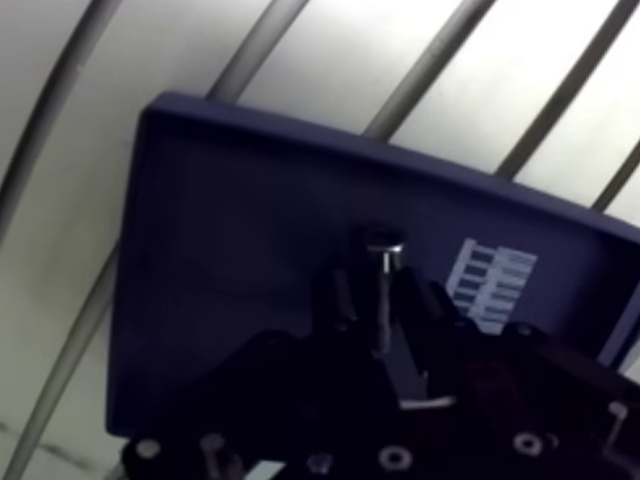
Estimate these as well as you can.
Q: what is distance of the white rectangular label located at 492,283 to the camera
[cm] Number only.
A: 19.2
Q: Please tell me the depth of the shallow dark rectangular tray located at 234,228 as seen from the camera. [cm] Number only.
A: 16.9
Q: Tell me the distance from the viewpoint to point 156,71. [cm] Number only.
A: 14.9
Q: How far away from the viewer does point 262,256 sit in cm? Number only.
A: 17.5
